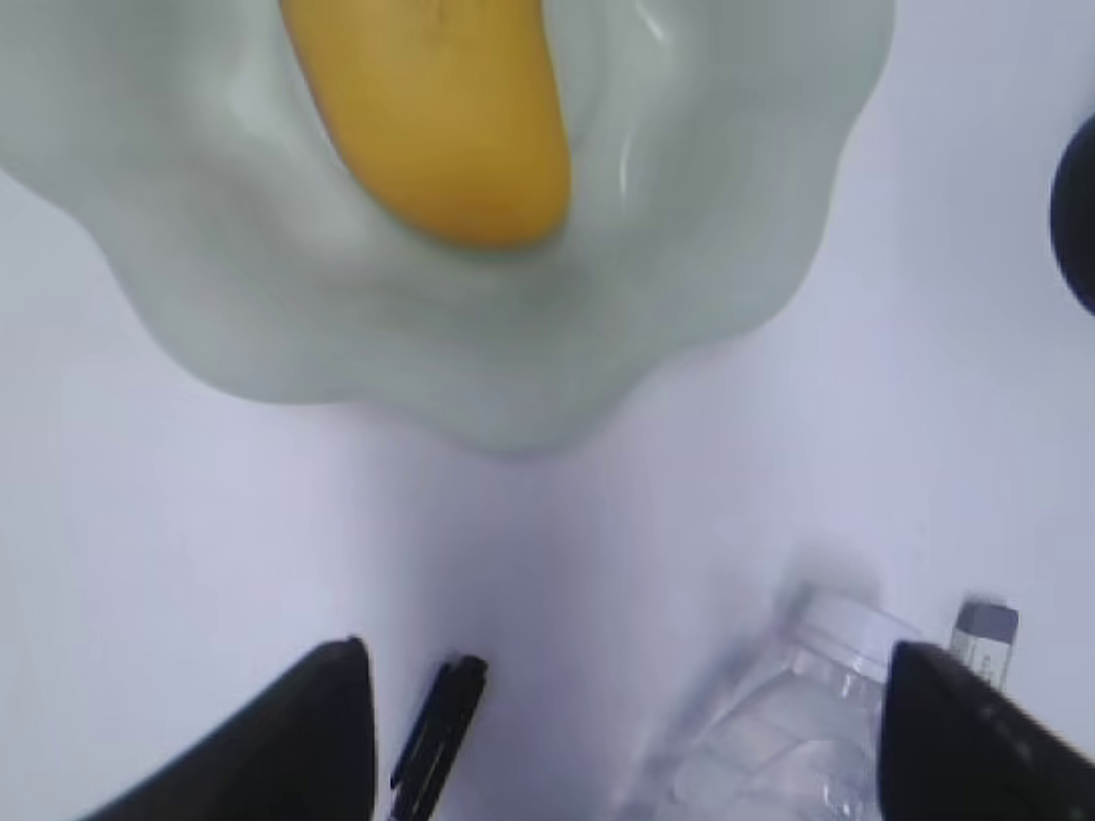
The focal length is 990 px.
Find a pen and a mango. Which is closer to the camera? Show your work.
Pen: pixel (449, 709), depth ~ 27.7 cm
Mango: pixel (435, 95), depth ~ 22.3 cm
Depths: 22.3 < 27.7
Closer: mango
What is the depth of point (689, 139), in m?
0.27
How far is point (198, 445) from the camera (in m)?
0.27
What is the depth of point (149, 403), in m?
0.27
